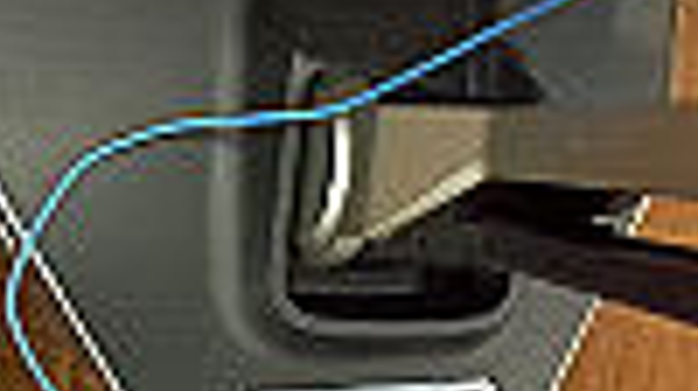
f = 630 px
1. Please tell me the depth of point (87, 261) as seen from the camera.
Maybe 37.6cm.
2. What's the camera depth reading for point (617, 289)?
It's 23.0cm away.
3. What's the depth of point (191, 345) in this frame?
Maybe 39.9cm.
